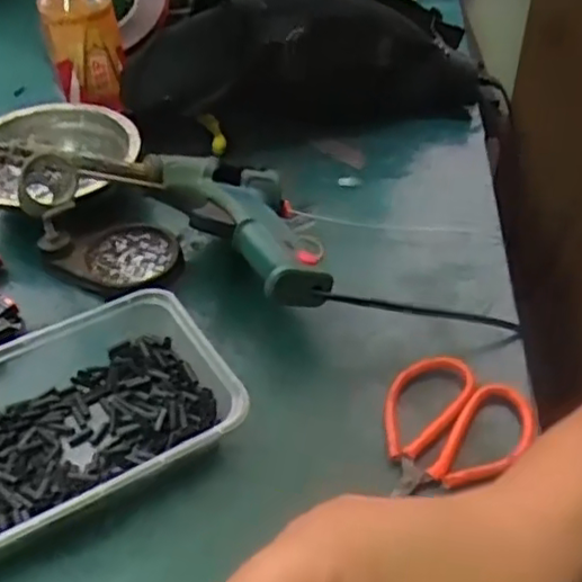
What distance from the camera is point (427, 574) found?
194 mm

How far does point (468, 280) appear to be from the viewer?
0.46m

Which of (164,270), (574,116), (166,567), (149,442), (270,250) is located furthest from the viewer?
(574,116)

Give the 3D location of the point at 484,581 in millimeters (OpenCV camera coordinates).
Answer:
(54, 80, 197)

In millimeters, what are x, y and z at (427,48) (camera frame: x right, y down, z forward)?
(106, -189, 569)

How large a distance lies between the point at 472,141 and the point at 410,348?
21.6 cm

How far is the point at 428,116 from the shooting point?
1.955ft

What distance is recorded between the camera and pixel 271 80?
0.58m

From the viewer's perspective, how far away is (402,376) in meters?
0.40

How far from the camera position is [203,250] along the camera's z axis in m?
0.49

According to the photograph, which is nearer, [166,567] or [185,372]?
[166,567]

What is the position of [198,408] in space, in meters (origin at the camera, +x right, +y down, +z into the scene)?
(-0.048, 0.061, 0.375)

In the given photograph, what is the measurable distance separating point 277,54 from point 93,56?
0.14 meters

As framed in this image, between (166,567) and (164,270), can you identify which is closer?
(166,567)

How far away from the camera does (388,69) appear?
22.51 inches

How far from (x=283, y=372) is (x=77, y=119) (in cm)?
26.6

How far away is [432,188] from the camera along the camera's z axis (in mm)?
538

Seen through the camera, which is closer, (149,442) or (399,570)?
(399,570)

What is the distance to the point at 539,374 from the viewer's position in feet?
3.61

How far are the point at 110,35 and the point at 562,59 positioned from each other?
1.506ft

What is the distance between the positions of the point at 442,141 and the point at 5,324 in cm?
35.3

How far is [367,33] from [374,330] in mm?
250

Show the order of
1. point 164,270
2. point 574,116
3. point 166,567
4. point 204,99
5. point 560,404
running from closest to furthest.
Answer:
point 166,567 < point 164,270 < point 204,99 < point 574,116 < point 560,404
